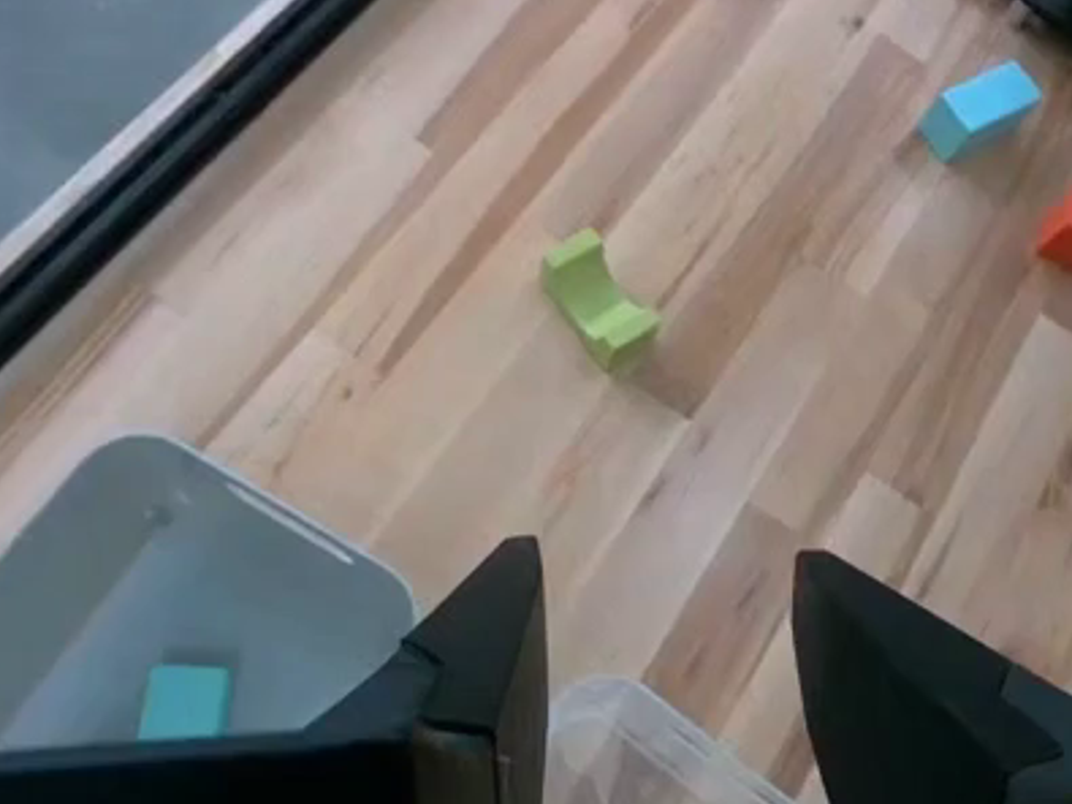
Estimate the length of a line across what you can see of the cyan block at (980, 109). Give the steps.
Physical span: about 6.8 cm
Endpoints: (923, 138), (1032, 83)
Apparent span = sqrt((1032 - 923)^2 + (138 - 83)^2) = 122 px
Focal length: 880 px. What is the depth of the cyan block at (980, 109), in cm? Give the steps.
Depth = focal length * physical span / apparent span = 880 * 6.8 / 122 = 49.0 cm
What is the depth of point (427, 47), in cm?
48.5
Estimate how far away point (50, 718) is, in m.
0.354
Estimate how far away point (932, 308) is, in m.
0.490
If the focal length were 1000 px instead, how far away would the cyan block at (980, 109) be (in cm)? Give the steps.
Depth = focal length * physical span / apparent span = 1000 * 6.8 / 122 = 55.7 cm
